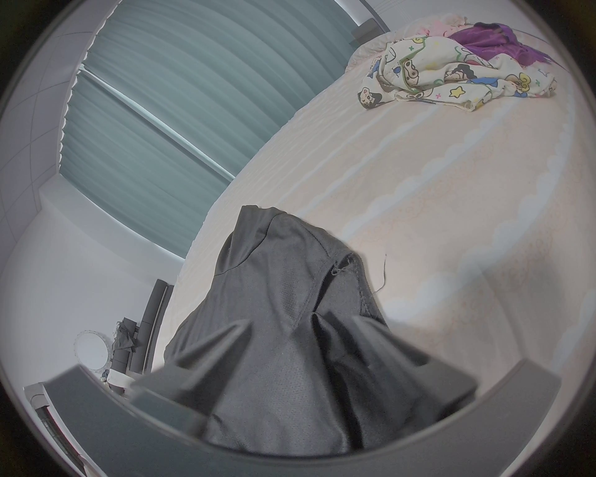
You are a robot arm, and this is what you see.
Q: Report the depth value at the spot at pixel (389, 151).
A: Approx. 14.9 centimetres
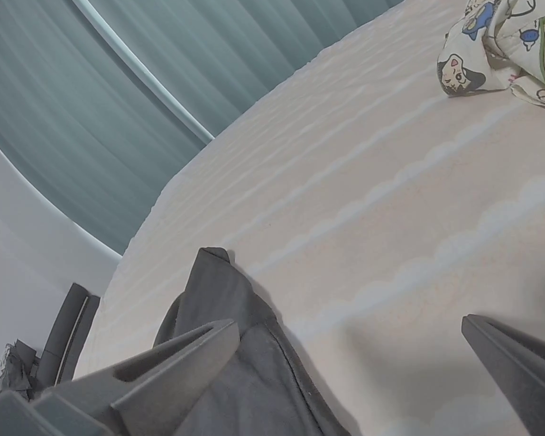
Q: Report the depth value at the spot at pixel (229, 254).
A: Approx. 30.4 centimetres
